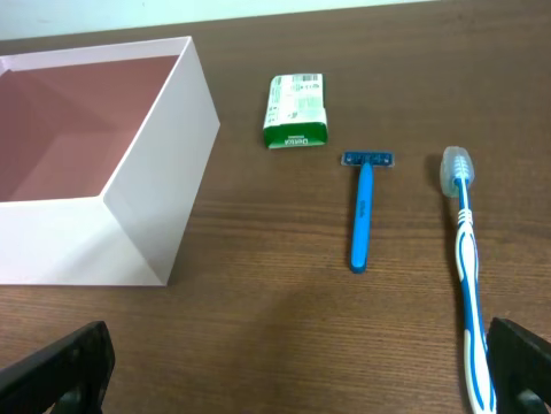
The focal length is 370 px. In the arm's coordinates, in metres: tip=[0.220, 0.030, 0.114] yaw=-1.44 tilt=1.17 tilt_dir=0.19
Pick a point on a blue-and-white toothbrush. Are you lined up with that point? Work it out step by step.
Blue-and-white toothbrush: at (458, 173)
Spot straight below the gripper: below the image
Error right in the image ~ 0.107 m
Error up in the image ~ 0.161 m
Image right, in the arm's axes = (cos(yaw), sin(yaw)) = (cos(-1.44), sin(-1.44)) = (0.130, -0.991)
Image up, in the arm's axes = (-sin(yaw), cos(yaw)) = (0.991, 0.130)
Move = error right * image right + error up * image up = 0.107 * (0.130, -0.991) + 0.161 * (0.991, 0.130) = (0.173, -0.085) m
Goal = tip + move = (0.220, 0.030) + (0.173, -0.085) = (0.393, -0.055) m
Length of the move = sqrt(0.173**2 + (-0.085)**2) = 0.193 m
Lined up (within 0.02 m)? 0.193 >= 0.02, so no
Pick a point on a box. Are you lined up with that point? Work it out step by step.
Box: at (70, 138)
Spot straight below the gripper: below the image
Error right in the image ~ -0.264 m
Error up in the image ~ 0.289 m
Image right, in the arm's axes = (cos(yaw), sin(yaw)) = (cos(-1.44), sin(-1.44)) = (0.130, -0.991)
Image up, in the arm's axes = (-sin(yaw), cos(yaw)) = (0.991, 0.130)
Move = error right * image right + error up * image up = -0.264 * (0.130, -0.991) + 0.289 * (0.991, 0.130) = (0.252, 0.299) m
Goal = tip + move = (0.220, 0.030) + (0.252, 0.299) = (0.472, 0.329) m
Length of the move = sqrt(0.252**2 + 0.299**2) = 0.391 m
Lined up (within 0.02 m)? 0.391 >= 0.02, so no
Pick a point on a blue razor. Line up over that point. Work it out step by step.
Blue razor: at (366, 160)
Spot straight below the gripper: below the image
Error right in the image ~ 0.046 m
Error up in the image ~ 0.199 m
Image right, in the arm's axes = (cos(yaw), sin(yaw)) = (cos(-1.44), sin(-1.44)) = (0.130, -0.991)
Image up, in the arm's axes = (-sin(yaw), cos(yaw)) = (0.991, 0.130)
Move = error right * image right + error up * image up = 0.046 * (0.130, -0.991) + 0.199 * (0.991, 0.130) = (0.203, -0.020) m
Goal = tip + move = (0.220, 0.030) + (0.203, -0.020) = (0.423, 0.010) m
Length of the move = sqrt(0.203**2 + (-0.020)**2) = 0.204 m
Lined up already (within 0.02 m)? 0.204 >= 0.02, so no
